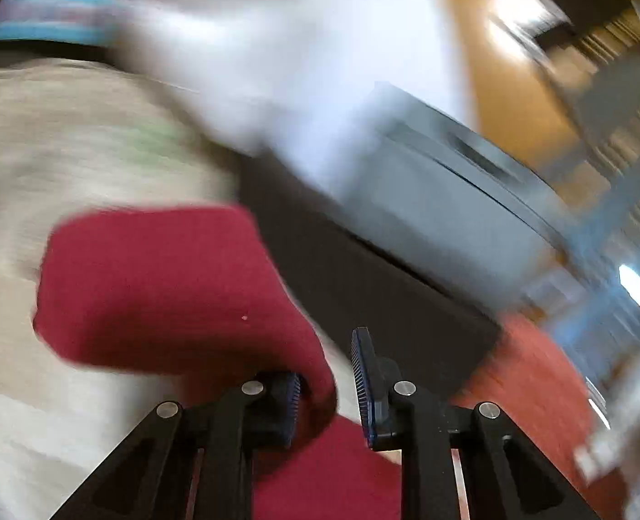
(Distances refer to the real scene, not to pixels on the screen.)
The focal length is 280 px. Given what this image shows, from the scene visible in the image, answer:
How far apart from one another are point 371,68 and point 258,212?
1.014ft

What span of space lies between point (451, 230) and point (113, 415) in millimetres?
429

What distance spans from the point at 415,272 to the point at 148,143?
40.7 cm

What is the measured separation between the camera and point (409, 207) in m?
0.37

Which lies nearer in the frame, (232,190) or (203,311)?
(203,311)

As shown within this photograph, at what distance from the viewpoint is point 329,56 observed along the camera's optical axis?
0.40 m

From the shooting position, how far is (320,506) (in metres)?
0.20

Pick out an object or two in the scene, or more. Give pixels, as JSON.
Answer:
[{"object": "red sleeve", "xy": [162, 286]}]

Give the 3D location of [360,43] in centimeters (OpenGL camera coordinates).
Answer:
(6.8, 37.8, -38.0)

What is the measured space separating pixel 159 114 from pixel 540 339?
2.370 feet

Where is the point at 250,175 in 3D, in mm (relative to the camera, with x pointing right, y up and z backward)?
(-98, 118, -376)

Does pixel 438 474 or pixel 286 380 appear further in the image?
pixel 286 380

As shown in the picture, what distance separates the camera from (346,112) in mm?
429

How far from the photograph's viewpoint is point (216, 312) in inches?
3.64

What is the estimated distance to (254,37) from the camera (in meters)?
0.24

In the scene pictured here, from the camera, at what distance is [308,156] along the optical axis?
46.9cm

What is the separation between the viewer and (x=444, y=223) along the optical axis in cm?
36.5

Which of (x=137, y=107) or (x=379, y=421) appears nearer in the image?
(x=379, y=421)
